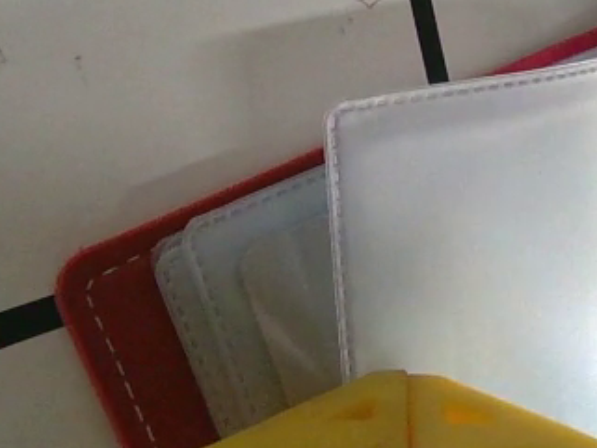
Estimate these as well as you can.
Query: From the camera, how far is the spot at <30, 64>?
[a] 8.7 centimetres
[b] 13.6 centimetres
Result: a
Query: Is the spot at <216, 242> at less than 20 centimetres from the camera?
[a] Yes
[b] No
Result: a
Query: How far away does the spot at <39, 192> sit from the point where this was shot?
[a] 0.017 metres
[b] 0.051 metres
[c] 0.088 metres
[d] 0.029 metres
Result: c
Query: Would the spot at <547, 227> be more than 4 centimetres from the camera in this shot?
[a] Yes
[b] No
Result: a
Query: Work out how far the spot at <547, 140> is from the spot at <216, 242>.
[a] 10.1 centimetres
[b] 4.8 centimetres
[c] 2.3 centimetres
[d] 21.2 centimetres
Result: b
